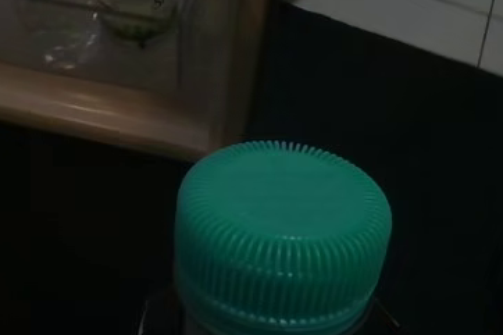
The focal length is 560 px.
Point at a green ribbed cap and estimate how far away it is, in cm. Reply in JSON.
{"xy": [284, 224], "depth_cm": 6.8}
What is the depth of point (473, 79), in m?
0.894
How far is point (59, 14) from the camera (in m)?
0.394
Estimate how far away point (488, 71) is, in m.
0.905
